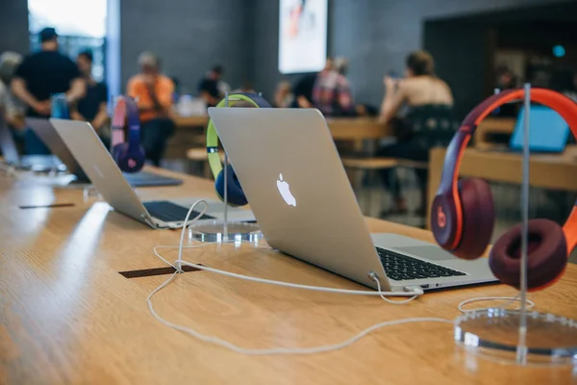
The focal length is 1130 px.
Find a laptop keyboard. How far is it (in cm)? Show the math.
Position in the image: (412, 267)
Edges: (381, 261), (465, 274)
Apparent span = √((465 - 381)² + (274 - 261)²) = 85 px
True span ≈ 10.8 cm
Distance from the camera = focal length × true span / apparent span = 1130 × 10.8 / 85 = 143.6 cm
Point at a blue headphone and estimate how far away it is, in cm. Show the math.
Position in the image: (215, 159)
Edges: (222, 200), (238, 92)
Apparent span = √((238 - 222)² + (200 - 92)²) = 109 px
True span ≈ 16.4 cm
Distance from the camera = focal length × true span / apparent span = 1130 × 16.4 / 109 = 170.0 cm
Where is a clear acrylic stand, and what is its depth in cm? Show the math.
Position in the image: (225, 225)
Edges: (223, 241), (227, 92)
Apparent span = √((227 - 223)² + (241 - 92)²) = 149 px
True span ≈ 22.1 cm
Distance from the camera = focal length × true span / apparent span = 1130 × 22.1 / 149 = 167.6 cm
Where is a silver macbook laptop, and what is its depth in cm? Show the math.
Position in the image: (324, 204)
Edges: (209, 112), (461, 285)
Apparent span = √((461 - 209)² + (285 - 112)²) = 306 px
True span ≈ 37.6 cm
Distance from the camera = focal length × true span / apparent span = 1130 × 37.6 / 306 = 138.8 cm
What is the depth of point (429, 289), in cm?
134.9
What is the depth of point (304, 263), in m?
1.495
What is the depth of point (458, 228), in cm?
120.1
